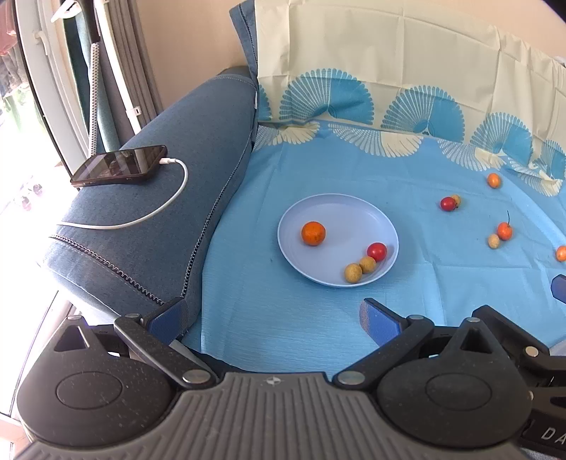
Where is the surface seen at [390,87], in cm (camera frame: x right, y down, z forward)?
(30.7, -40.2, 57.6)

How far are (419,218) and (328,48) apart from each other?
1.586ft

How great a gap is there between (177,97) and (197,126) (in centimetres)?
64.6

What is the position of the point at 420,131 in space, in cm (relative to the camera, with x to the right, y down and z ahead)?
(41.7, -30.4, 63.3)

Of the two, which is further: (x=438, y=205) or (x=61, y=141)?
(x=61, y=141)

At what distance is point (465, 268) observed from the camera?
14.61 inches

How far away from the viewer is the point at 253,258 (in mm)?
409

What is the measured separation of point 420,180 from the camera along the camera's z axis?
0.530 m

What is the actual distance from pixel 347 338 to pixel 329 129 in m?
0.552

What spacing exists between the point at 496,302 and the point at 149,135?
66.6 centimetres

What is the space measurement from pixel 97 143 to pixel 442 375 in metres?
0.942

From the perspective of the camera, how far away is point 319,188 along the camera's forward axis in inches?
20.70

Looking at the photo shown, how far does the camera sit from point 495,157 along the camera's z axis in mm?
554

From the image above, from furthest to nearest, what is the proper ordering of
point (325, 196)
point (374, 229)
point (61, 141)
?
1. point (61, 141)
2. point (325, 196)
3. point (374, 229)

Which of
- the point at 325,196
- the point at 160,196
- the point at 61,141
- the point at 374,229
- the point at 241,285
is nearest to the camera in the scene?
the point at 160,196

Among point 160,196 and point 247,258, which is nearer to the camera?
point 160,196

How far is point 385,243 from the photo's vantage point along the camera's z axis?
0.409 m

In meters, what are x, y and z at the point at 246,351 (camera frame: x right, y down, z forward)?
(-0.038, 0.146, 0.315)

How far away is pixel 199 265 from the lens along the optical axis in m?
0.377

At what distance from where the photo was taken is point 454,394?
4.5cm

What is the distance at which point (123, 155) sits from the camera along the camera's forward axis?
0.342m

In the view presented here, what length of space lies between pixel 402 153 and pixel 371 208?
0.900 feet

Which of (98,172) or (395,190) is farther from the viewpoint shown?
(395,190)
